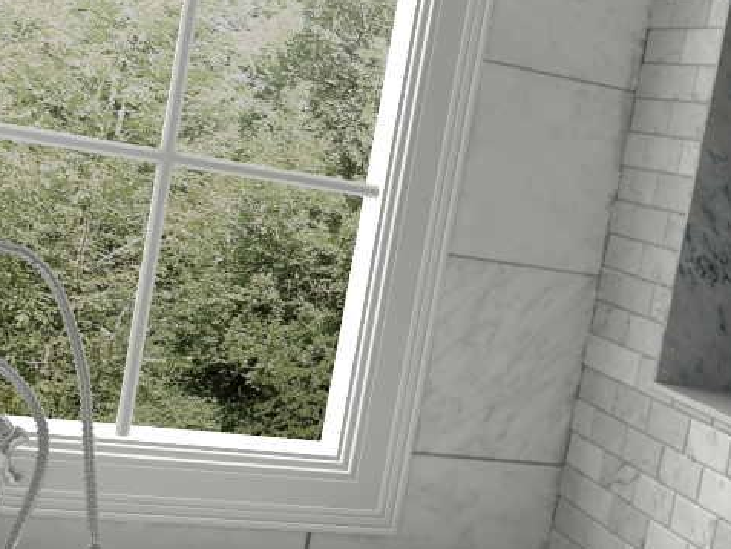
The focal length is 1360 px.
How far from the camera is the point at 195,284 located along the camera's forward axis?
7634 mm

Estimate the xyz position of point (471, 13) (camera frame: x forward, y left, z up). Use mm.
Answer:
(2480, -194, 478)

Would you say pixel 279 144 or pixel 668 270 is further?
pixel 279 144

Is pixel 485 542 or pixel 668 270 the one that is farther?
pixel 485 542

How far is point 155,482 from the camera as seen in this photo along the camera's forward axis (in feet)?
8.01

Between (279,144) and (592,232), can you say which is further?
(279,144)

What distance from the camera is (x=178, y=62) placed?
7.77ft

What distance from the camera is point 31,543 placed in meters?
2.39

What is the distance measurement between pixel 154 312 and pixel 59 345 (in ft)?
1.74

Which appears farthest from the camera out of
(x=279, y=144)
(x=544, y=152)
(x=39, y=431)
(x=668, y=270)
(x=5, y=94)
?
(x=279, y=144)

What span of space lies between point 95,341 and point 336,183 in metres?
5.25

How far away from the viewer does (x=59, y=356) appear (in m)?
7.47

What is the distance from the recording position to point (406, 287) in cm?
253

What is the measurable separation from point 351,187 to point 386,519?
0.63 m

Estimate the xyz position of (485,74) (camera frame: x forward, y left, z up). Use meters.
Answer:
(2.51, -0.22, 0.37)

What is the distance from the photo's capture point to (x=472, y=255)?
256 centimetres

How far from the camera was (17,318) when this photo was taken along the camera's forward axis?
7.37 metres

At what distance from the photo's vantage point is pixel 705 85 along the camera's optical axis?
7.79 ft

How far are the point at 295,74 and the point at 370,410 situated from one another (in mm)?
5268

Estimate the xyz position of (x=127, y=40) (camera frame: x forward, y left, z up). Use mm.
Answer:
(7319, 1247, 1236)

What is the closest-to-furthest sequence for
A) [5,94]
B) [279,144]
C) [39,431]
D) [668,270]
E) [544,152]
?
[39,431] → [668,270] → [544,152] → [5,94] → [279,144]

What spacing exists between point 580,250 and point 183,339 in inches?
207

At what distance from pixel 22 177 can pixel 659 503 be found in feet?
18.1
